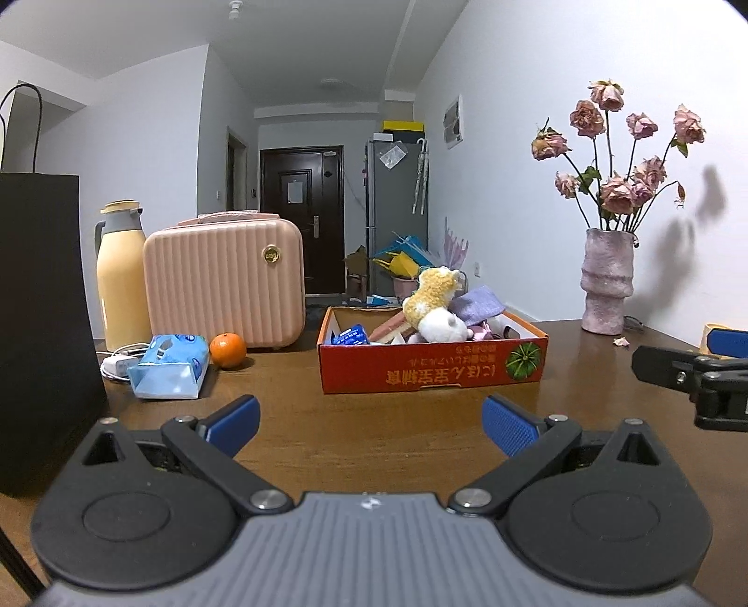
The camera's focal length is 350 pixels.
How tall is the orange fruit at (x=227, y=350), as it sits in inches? 2.0
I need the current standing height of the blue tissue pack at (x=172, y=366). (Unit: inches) 2.5
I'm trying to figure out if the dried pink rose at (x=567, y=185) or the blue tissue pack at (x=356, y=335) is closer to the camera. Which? blue tissue pack
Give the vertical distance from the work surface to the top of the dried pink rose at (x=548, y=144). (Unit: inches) 15.6
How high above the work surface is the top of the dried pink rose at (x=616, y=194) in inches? 12.9
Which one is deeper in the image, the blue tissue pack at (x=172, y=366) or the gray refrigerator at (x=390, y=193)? gray refrigerator
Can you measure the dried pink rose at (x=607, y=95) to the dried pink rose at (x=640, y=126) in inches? 3.6
